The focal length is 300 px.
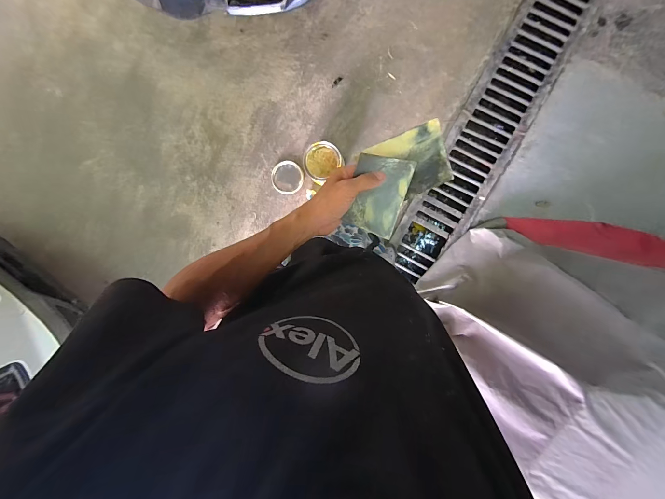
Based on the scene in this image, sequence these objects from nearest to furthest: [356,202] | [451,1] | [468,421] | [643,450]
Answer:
[468,421]
[356,202]
[643,450]
[451,1]

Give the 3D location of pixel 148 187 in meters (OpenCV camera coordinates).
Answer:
(-0.862, -0.290, 1.384)

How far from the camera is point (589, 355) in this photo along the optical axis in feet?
2.746

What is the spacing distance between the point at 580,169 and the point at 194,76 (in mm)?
1890

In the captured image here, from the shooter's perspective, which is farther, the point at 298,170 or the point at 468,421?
the point at 298,170

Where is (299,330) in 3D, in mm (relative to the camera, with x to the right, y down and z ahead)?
(-27, 66, 238)

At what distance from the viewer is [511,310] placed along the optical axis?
1.138m

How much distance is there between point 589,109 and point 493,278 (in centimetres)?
90.1

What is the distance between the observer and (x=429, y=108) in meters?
1.351

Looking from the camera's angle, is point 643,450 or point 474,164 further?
point 474,164

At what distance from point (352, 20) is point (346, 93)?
1.018ft

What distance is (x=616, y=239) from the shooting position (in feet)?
4.410

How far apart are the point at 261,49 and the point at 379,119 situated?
0.633 meters

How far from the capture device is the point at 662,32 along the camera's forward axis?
1.289m

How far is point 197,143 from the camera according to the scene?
1.385 m

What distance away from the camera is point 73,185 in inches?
56.47

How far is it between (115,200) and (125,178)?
0.120 m

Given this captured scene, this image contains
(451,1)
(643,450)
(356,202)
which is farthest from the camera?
(451,1)

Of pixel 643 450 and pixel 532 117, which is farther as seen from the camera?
pixel 532 117

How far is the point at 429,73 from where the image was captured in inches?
51.82

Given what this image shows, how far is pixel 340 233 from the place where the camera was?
0.665 meters

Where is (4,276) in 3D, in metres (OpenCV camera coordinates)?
(-1.132, 0.094, 1.021)

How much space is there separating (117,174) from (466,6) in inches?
68.73
